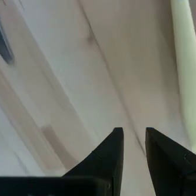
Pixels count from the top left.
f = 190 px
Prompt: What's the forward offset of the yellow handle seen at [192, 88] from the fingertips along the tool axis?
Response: 4.1 cm.

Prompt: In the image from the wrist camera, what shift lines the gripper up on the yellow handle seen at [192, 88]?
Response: Right 4.3 cm, then up 1.7 cm.

